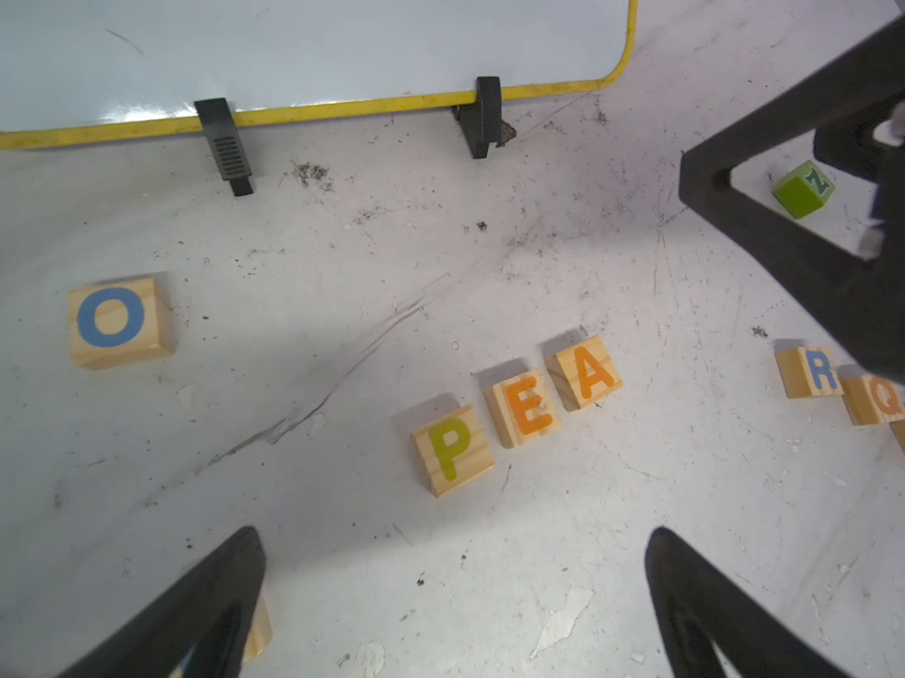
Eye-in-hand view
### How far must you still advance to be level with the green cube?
roughly 24.3 centimetres

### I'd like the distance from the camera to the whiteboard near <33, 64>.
roughly 15.2 centimetres

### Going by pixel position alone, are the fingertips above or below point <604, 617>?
above

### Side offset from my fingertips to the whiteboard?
left by 17.1 centimetres

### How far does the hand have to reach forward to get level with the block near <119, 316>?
roughly 8.1 centimetres

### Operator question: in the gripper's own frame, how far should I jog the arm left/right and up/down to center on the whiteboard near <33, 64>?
left by 17.1 centimetres, up by 11.0 centimetres

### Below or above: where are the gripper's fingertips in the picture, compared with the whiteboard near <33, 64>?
below

